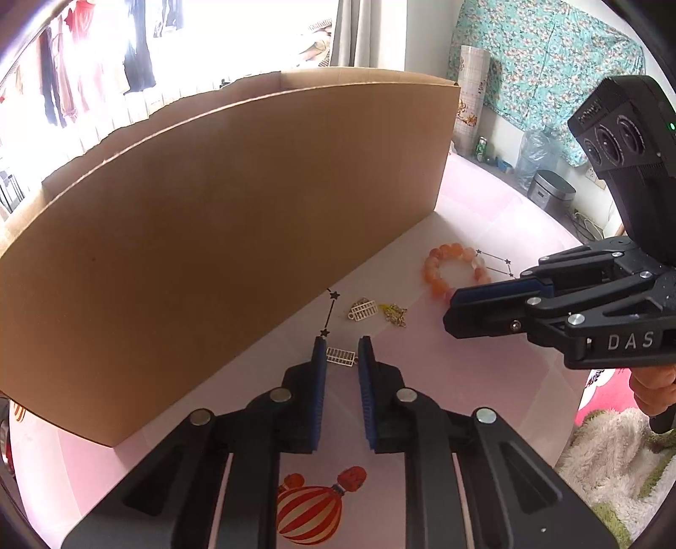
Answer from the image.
The distance from the camera to pixel (305, 129) comes out to 7.9 centimetres.
For pixel (336, 284) versus pixel (173, 339), the deeper object is pixel (336, 284).
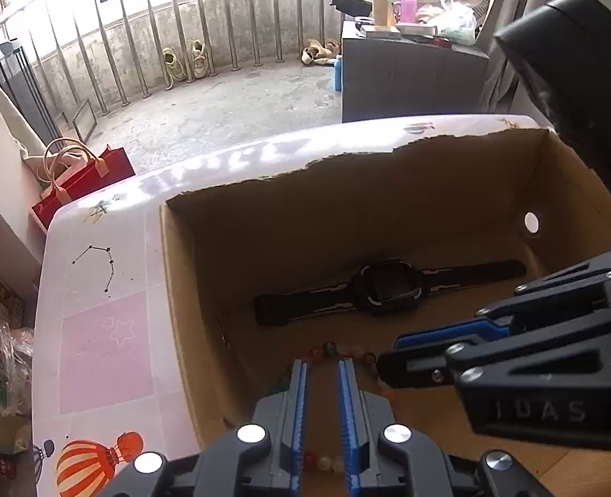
The distance from the camera to pixel (332, 17) comes out to 180.0 centimetres.
For pixel (150, 162) versus pixel (97, 172), the deeper object is pixel (150, 162).
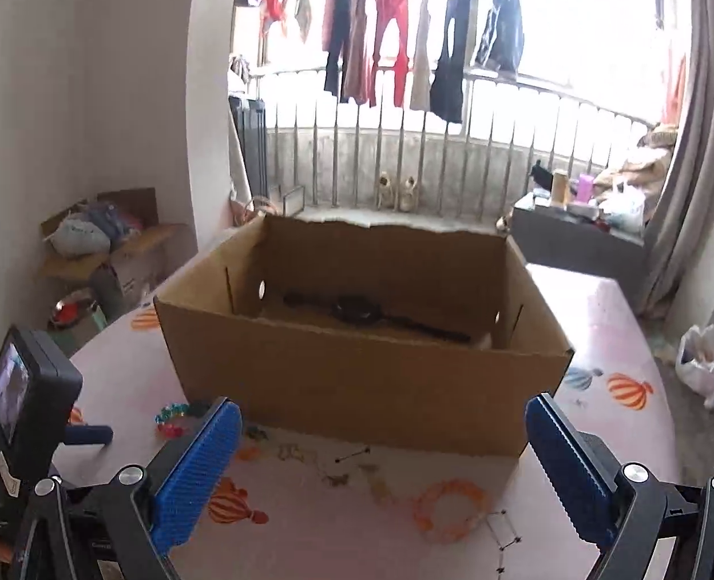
The distance from the camera to pixel (332, 407) comes out to 27.9 centimetres.
For pixel (666, 166) versus pixel (469, 522), the deeper object is pixel (666, 166).
